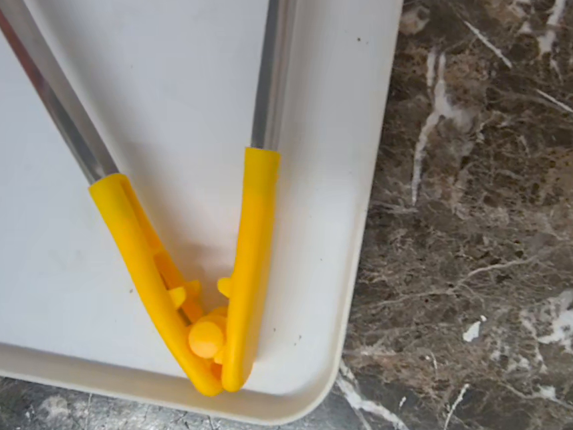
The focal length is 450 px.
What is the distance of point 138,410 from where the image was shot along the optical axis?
0.242 meters

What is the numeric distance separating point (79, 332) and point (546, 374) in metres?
0.237

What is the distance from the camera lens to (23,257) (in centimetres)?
25.0

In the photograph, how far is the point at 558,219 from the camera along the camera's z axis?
204 millimetres

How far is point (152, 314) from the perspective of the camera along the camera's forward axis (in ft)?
0.667

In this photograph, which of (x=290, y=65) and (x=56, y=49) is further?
(x=56, y=49)

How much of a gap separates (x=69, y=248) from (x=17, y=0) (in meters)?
0.111

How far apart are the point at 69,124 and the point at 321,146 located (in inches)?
4.58

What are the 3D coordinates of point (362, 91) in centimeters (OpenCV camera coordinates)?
(3.9, -5.5, 21.8)

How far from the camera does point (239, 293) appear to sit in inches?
7.90

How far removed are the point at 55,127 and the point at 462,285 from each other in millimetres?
213

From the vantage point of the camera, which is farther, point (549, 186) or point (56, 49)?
point (56, 49)

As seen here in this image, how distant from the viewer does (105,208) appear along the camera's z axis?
8.33 inches

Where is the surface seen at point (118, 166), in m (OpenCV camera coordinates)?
(-0.079, -0.021, 0.240)

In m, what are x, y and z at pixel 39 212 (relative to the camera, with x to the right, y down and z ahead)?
(-0.118, 0.000, 0.248)

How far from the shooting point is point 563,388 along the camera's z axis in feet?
0.664

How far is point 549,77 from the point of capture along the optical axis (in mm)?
205

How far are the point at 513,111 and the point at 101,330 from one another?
0.750 feet

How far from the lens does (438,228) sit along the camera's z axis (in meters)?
0.214

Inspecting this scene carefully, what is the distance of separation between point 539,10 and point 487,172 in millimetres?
78
